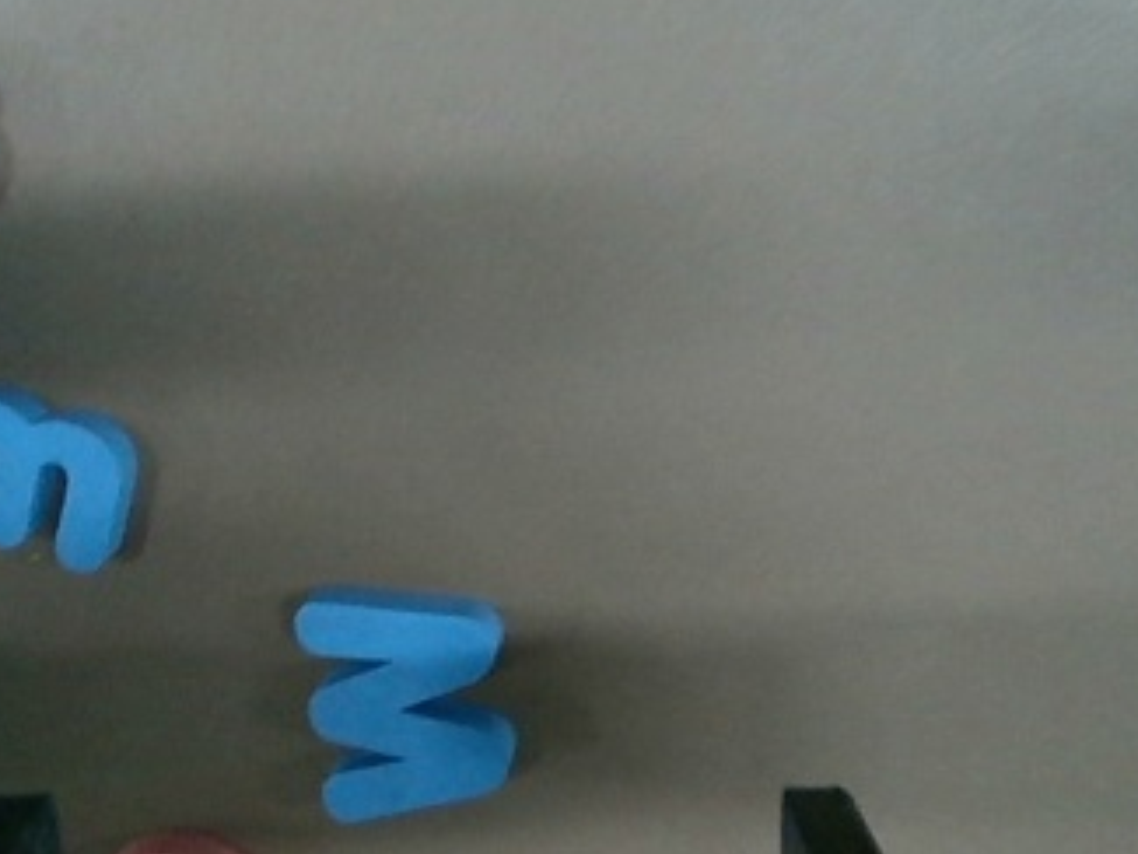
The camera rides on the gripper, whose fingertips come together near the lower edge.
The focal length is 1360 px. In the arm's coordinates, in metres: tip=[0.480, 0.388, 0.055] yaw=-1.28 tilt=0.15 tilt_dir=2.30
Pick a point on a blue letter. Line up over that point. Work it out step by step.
Blue letter: pixel (57, 470)
Going straight down, the gripper lands at: (485, 646)
Gap right in the picture ≈ -0.071 m
Gap up in the picture ≈ 0.027 m
Picture right, in the arm's axes = (cos(yaw), sin(yaw)) = (cos(-1.28), sin(-1.28)) = (0.287, -0.958)
Picture up, in the arm's axes = (-sin(yaw), cos(yaw)) = (0.958, 0.287)
Move = gap right × picture right + gap up × picture up = -0.071 × (0.287, -0.958) + 0.027 × (0.958, 0.287) = (0.005, 0.076) m
Target = tip + move = (0.480, 0.388) + (0.005, 0.076) = (0.485, 0.464) m
Distance to move = √(0.005² + 0.076²) = 0.076 m
Lined up to begin with (within 0.02 m)? 0.076 ≥ 0.02, so no
